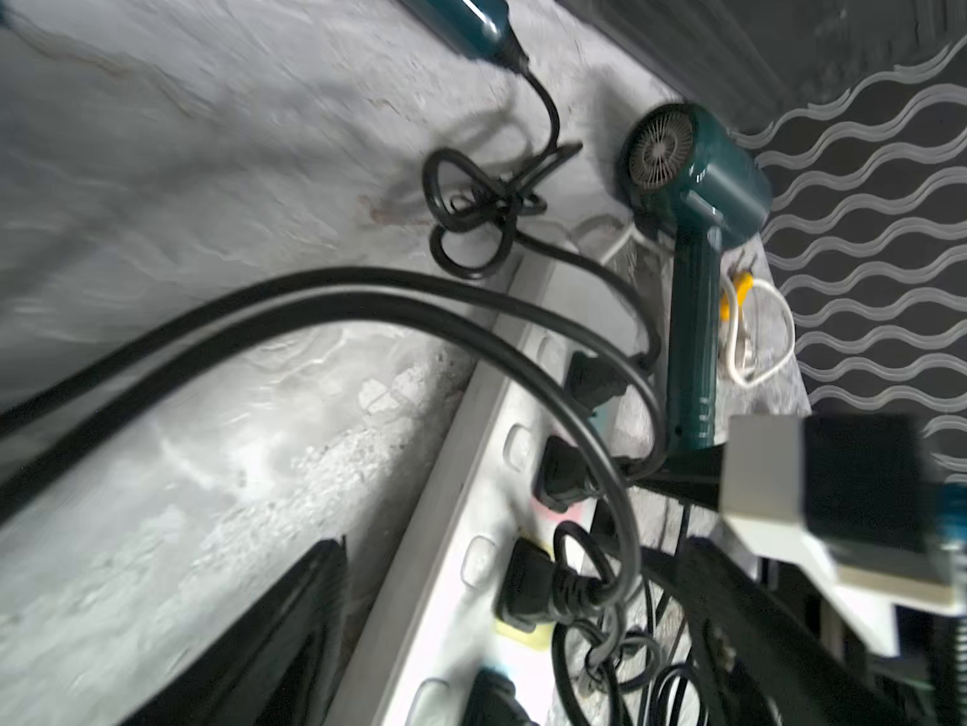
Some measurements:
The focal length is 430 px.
Please say distance from gripper finger tip until the strip at 444,558. [cm] Use a full sentence.
Answer:
The Euclidean distance from the gripper fingertips to the strip at 444,558 is 7 cm.
